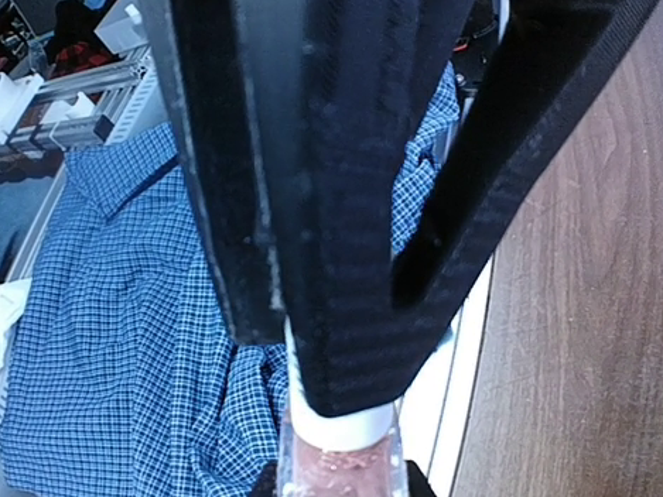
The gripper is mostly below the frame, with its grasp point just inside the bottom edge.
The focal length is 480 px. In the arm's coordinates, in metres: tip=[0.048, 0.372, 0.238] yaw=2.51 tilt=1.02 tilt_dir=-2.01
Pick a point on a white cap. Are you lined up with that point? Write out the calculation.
White cap: pixel (351, 432)
Spot straight below the gripper: (339, 485)
Error right in the picture ≈ 0.014 m
Error up in the picture ≈ 0.006 m
Picture right, in the arm's axes = (cos(yaw), sin(yaw)) = (cos(2.51), sin(2.51)) = (-0.807, 0.590)
Picture up, in the arm's axes = (-sin(yaw), cos(yaw)) = (-0.590, -0.807)
Move = error right × picture right + error up × picture up = 0.014 × (-0.807, 0.590) + 0.006 × (-0.590, -0.807) = (-0.015, 0.003) m
New position = tip + move = (0.048, 0.372) + (-0.015, 0.003) = (0.033, 0.375) m
Length of the move = √((-0.015)² + 0.003²) = 0.015 m
Lined up (within 0.02 m)? 0.015 < 0.02, so yes
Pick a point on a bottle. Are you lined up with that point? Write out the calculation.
Bottle: pixel (342, 470)
Spot straight below the gripper: (339, 485)
Error right in the picture ≈ 0.012 m
Error up in the picture ≈ 0.001 m
Picture right, in the arm's axes = (cos(yaw), sin(yaw)) = (cos(2.51), sin(2.51)) = (-0.807, 0.590)
Picture up, in the arm's axes = (-sin(yaw), cos(yaw)) = (-0.590, -0.807)
Move = error right × picture right + error up × picture up = 0.012 × (-0.807, 0.590) + 0.001 × (-0.590, -0.807) = (-0.010, 0.006) m
New position = tip + move = (0.048, 0.372) + (-0.010, 0.006) = (0.038, 0.378) m
Length of the move = √((-0.010)² + 0.006²) = 0.012 m
Lined up (within 0.02 m)? 0.012 < 0.02, so yes
